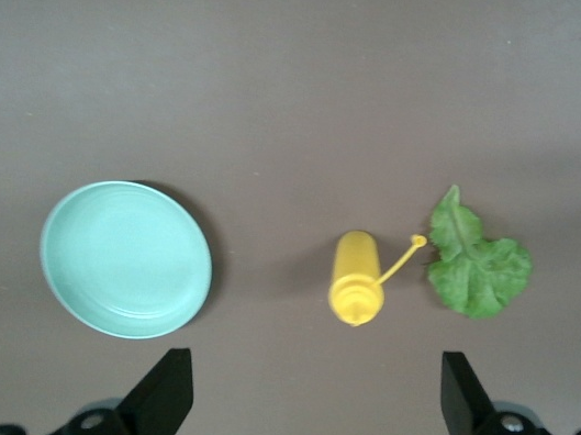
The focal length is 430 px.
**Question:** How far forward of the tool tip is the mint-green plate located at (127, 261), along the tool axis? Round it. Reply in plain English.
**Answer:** Still 35 centimetres.

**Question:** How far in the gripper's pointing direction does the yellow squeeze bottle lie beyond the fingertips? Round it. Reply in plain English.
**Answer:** Something like 20 centimetres.

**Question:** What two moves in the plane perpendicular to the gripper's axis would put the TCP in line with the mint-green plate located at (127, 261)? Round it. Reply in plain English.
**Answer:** It's 26 centimetres left and 5 centimetres down in the gripper's frame.

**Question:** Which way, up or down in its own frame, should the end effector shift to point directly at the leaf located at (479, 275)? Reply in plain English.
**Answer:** To aim directly at the leaf located at (479, 275), the end effector must shift, in its own frame, down.

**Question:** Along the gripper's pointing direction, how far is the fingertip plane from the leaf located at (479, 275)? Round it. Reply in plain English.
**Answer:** Looks like 34 centimetres.

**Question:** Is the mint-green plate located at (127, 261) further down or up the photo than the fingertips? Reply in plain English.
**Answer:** The mint-green plate located at (127, 261) is further up in the photo.

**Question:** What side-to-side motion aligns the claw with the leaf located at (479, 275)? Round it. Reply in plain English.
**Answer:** 17 centimetres right, roughly.

